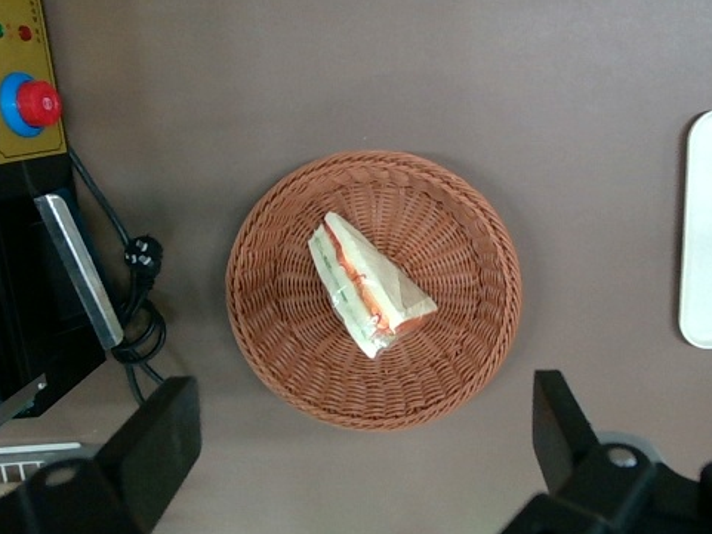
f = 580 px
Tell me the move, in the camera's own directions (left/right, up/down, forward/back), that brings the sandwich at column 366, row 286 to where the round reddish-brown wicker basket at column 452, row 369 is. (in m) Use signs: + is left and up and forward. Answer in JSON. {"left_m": -0.080, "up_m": -0.103, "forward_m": 0.089}
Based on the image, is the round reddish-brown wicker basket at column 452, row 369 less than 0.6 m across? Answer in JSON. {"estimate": true}
